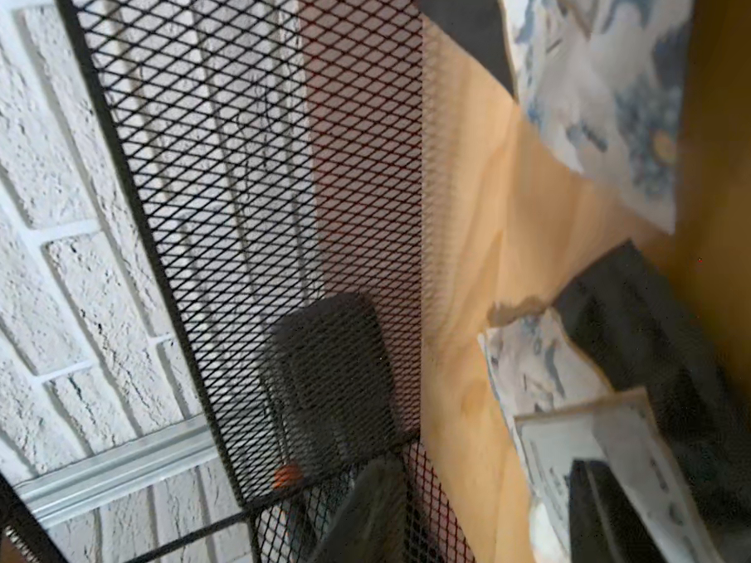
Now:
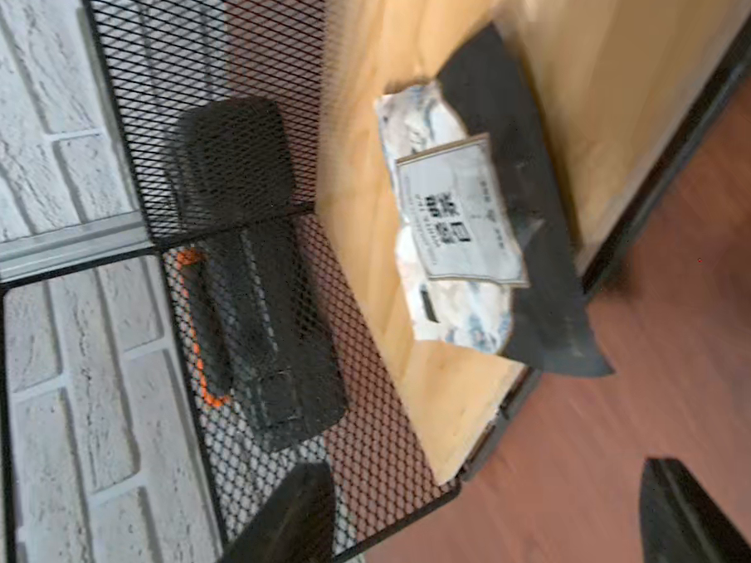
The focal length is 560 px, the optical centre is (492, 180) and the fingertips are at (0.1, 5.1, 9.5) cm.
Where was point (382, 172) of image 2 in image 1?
[501, 427]
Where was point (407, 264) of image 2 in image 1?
[548, 558]
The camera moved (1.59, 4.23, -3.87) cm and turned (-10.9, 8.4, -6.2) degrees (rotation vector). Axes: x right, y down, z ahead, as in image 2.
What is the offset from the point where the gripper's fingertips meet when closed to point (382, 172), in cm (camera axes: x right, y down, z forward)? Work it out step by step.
In image 1: (501, 427)
Lens distortion: small, but non-square pixels can throw off triangulation
Estimated depth ≈ 22.4 cm
Right of the camera = (x - centre x) · depth / focal length = (382 - 492) · 22.4 / 560 = -4.4 cm
Down from the camera = (y - centre y) · depth / focal length = (172 - 180) · 22.4 / 560 = -0.3 cm
From the fingertips = (right, down, depth) - fingertips = (-4.4, -0.3, 22.4) - (0.1, 5.1, 9.5) = (-4.5, -5.4, 12.9) cm
Would the fingertips close on that exact spot? no
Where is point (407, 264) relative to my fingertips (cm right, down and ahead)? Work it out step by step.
In image 1: (548, 558)
Lens distortion: small
With the camera's turn undone = (548, 558) rotated by (10.9, -8.4, 6.2) degrees = (432, 419)
Parallax in y = 419 - 264 = 155 px
Pixels from centre = 419 - 180 = 239 px
Depth = (focal length · move down - pixels from centre · move ahead) / parallax = (560 · 4.23 - 239 · (-3.87)) / 155 = (2368.8 - (-924.93)) / 155 = 3293.73 / 155 = 21.2 cm
Right of the camera ≈ -3.2 cm
Down from the camera ≈ 3.0 cm
From the fingertips = (right, down, depth) - fingertips = (-3.2, 3.0, 21.2) - (0.1, 5.1, 9.5) = (-3.3, -2.1, 11.7) cm
Would the fingertips close on that exact spot? no
